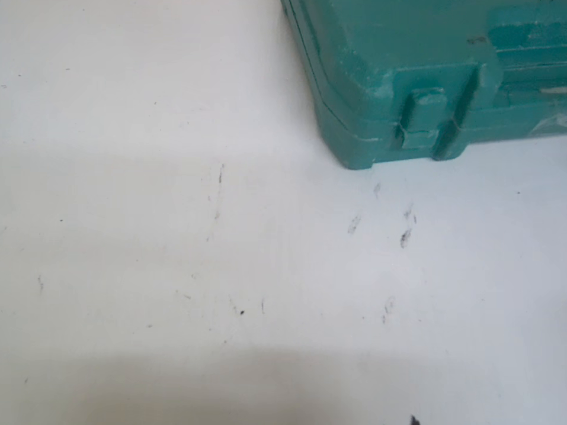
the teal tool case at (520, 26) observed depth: 21.1 cm.
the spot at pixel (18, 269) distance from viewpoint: 17.1 cm.
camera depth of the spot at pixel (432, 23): 19.7 cm.
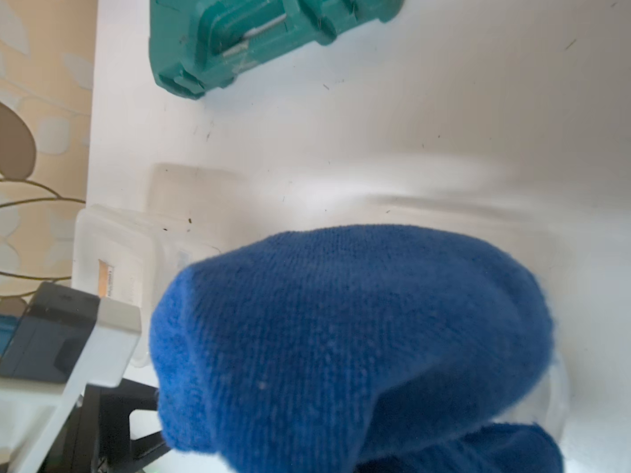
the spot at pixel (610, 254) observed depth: 16.1 cm.
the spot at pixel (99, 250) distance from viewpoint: 29.3 cm.
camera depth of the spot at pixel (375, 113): 22.5 cm.
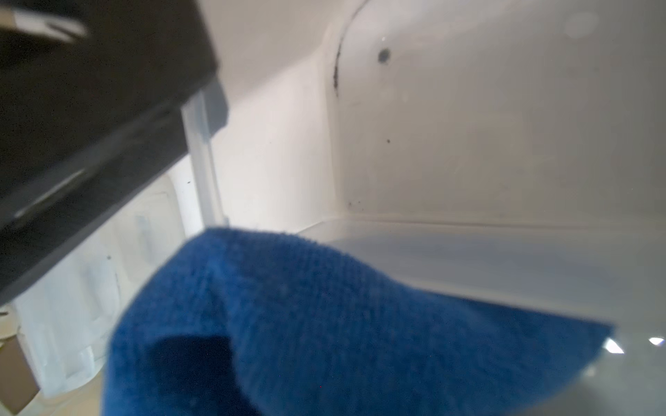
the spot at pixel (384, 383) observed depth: 5.6 cm.
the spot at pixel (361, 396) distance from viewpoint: 5.5 cm.
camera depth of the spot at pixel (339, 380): 5.6 cm.
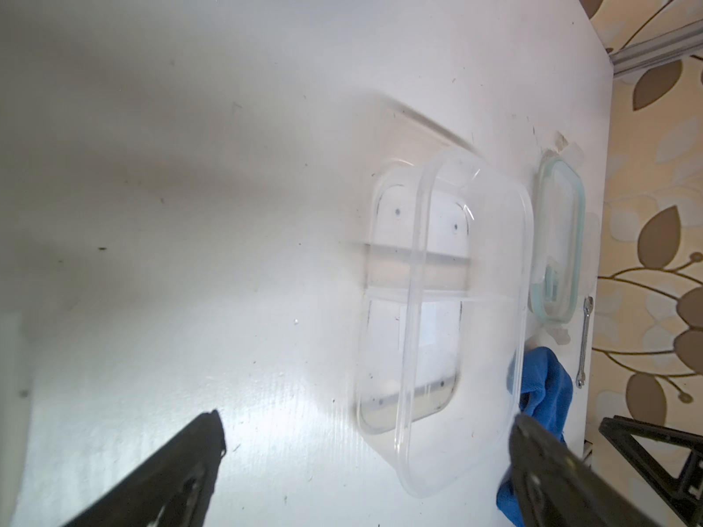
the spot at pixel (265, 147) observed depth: 15.9 cm.
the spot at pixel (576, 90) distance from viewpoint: 42.2 cm.
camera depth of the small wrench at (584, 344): 50.3 cm.
